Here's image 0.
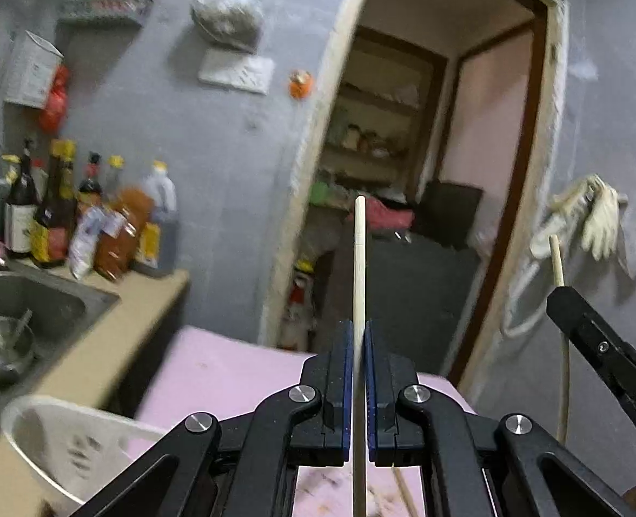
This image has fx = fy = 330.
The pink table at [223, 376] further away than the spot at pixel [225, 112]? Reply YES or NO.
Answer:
NO
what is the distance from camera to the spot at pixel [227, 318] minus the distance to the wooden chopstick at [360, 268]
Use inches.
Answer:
28.0 inches
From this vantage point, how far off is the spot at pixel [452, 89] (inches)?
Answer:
72.1 inches
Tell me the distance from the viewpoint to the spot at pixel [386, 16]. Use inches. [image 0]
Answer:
68.5 inches
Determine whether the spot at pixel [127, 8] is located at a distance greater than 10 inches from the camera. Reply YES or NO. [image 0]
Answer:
YES
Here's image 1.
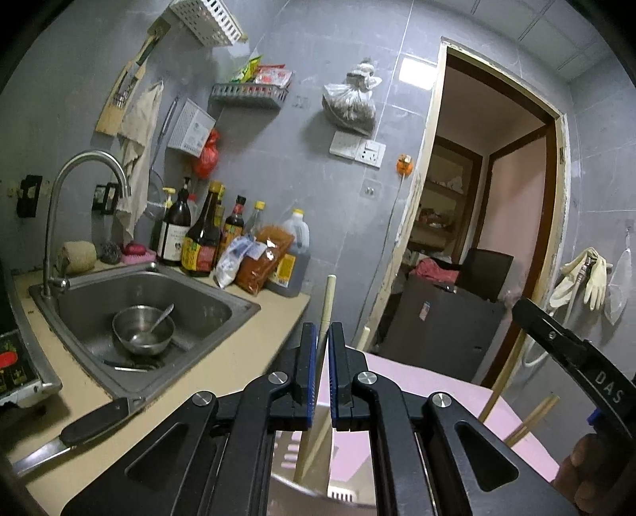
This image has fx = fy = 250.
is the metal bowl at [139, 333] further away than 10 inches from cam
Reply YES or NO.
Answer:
YES
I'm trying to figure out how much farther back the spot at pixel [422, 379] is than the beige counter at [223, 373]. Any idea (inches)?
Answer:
4.8 inches
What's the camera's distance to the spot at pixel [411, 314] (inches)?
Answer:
53.9 inches
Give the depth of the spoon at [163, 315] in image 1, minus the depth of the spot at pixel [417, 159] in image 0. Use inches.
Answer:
-59.1 inches
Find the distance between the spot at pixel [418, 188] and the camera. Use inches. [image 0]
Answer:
79.9 inches
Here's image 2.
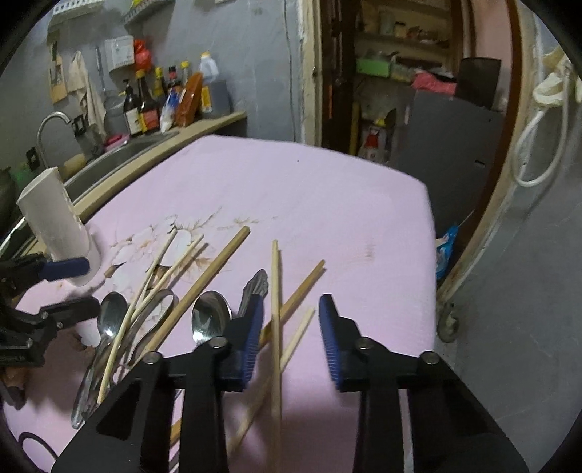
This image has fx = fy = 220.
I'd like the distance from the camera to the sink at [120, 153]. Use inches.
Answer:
25.1 inches
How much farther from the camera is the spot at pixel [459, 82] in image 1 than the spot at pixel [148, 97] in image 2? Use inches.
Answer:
23.5 inches
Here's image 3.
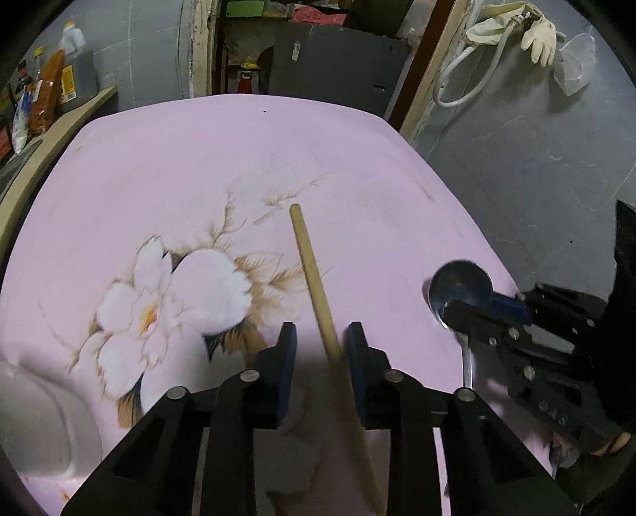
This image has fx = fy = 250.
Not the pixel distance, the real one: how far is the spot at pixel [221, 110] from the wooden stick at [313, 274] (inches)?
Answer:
8.9 inches
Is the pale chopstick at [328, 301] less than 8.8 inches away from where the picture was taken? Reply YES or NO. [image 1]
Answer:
YES
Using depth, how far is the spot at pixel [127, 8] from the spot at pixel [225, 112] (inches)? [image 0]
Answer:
15.3 inches
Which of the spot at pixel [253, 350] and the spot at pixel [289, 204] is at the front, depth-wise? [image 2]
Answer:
the spot at pixel [253, 350]
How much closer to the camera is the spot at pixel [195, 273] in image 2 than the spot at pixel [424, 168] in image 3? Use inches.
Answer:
2.3 inches
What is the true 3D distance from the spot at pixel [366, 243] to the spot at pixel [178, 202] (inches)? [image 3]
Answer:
5.4 inches
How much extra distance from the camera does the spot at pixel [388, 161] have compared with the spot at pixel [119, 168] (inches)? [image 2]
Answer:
39.7 inches
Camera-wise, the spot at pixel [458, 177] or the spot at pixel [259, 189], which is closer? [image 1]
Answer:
the spot at pixel [259, 189]
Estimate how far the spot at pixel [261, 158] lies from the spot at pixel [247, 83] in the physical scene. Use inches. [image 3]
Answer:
58.1 inches
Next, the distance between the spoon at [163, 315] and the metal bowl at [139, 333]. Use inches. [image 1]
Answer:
3.3 inches
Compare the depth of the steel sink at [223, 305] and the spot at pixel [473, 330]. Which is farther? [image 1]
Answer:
the spot at pixel [473, 330]
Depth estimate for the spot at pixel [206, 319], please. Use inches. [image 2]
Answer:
5.3 inches
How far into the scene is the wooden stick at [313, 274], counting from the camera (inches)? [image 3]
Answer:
5.7 inches
